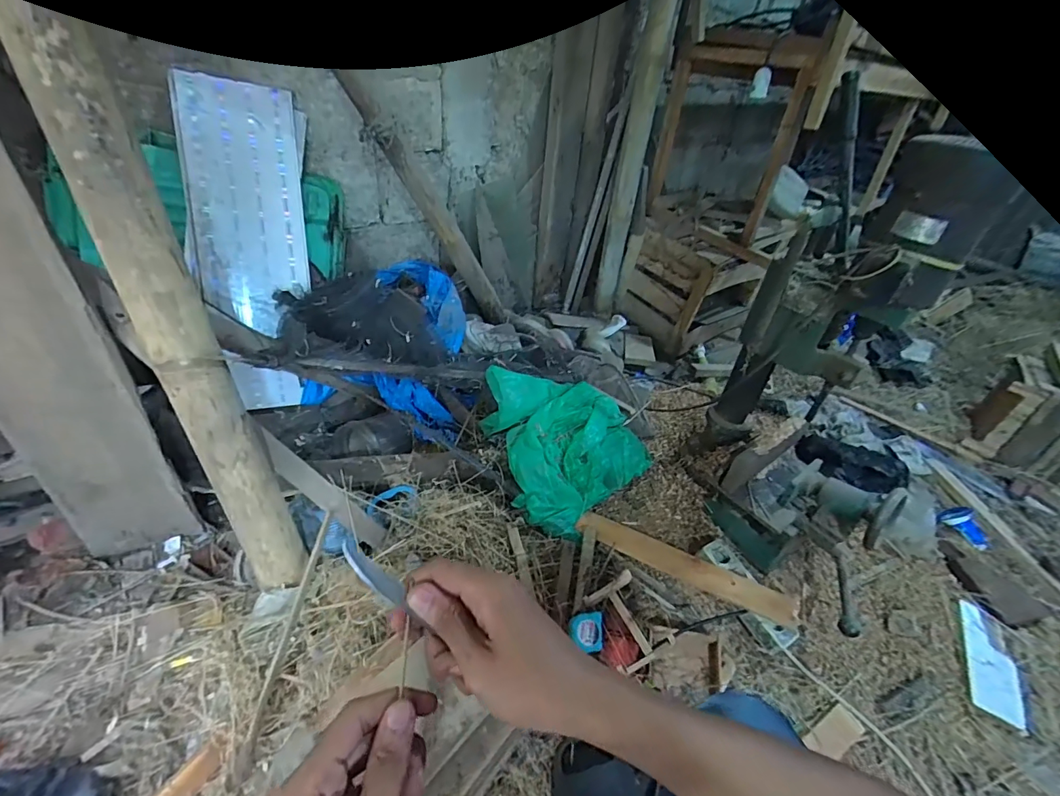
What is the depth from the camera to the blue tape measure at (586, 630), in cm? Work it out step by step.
Edges: (588, 611), (588, 654)
Physical size across the view: about 7.0 cm
Apparent size = 654 - 611 = 43 px
Focal length: about 450 px
Depth = focal length * physical size / apparent size = 450 * 7.0 / 43 = 73.3 cm
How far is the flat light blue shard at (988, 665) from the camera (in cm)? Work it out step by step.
Edges: (958, 601), (1025, 731)
Physical size across the view: about 27.2 cm
Apparent size = sqrt((1025 - 958)^2 + (731 - 601)^2) = 146 px
Depth = focal length * physical size / apparent size = 450 * 27.2 / 146 = 83.8 cm
